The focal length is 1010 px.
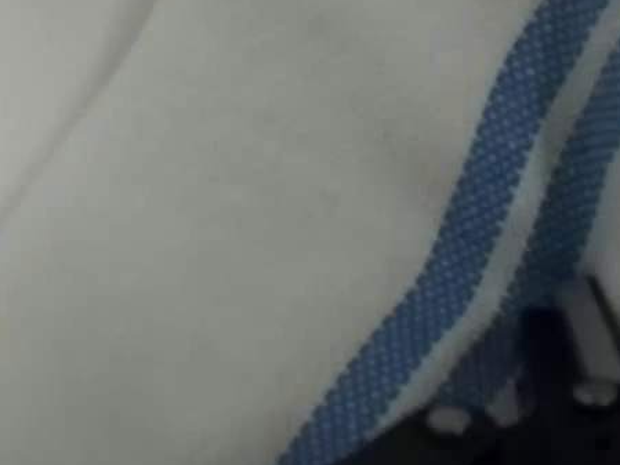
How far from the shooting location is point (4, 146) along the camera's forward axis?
0.18 metres

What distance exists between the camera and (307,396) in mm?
174

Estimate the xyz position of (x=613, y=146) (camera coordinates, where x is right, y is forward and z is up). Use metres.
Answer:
(0.048, 0.156, 0.014)

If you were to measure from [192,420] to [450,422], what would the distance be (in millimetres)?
69

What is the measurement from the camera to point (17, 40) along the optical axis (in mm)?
179

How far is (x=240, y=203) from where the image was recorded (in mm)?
172

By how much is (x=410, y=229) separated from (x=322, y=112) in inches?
0.96

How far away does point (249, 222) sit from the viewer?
172 millimetres

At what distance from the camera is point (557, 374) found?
135 millimetres

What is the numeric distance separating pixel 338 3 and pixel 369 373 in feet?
0.20

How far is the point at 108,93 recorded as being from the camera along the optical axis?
174 mm

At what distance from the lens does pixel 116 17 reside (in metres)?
0.18

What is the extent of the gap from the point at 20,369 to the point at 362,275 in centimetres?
6.0

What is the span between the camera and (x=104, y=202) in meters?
0.17

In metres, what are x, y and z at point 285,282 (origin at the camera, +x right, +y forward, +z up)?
(-0.004, 0.172, -0.008)

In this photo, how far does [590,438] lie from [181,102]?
0.09m

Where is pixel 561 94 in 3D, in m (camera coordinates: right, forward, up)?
(0.040, 0.159, 0.022)

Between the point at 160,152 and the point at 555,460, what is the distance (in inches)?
3.53
